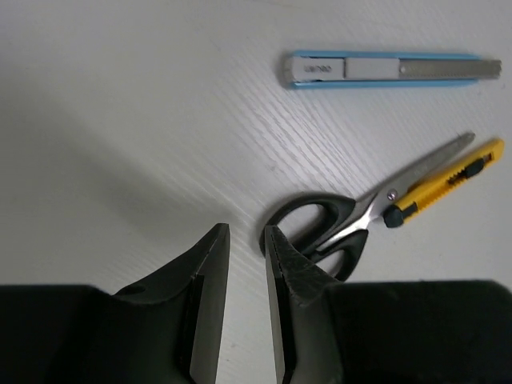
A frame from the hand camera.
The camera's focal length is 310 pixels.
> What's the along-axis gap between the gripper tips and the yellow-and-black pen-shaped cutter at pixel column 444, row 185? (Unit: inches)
2.0 inches in the pointing direction.
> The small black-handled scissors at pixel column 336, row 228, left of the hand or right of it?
Right, no doubt.
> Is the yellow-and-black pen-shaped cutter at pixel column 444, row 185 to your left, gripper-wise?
No.
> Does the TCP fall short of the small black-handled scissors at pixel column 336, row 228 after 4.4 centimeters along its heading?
No.
